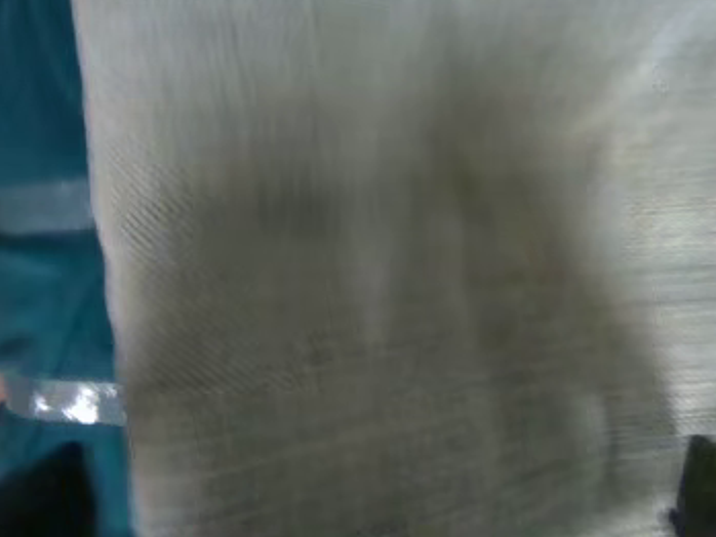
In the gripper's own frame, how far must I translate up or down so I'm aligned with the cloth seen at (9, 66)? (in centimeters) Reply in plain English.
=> The TCP, moving up or down in the gripper's frame to center on the cloth seen at (9, 66), needs to go 4.0 centimeters up.
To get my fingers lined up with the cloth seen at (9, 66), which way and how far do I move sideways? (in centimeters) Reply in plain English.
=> With respect to the gripper tips, the lateral displacement of the cloth seen at (9, 66) is 9.1 centimeters left.
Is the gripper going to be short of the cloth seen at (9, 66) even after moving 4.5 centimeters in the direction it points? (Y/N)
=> Y
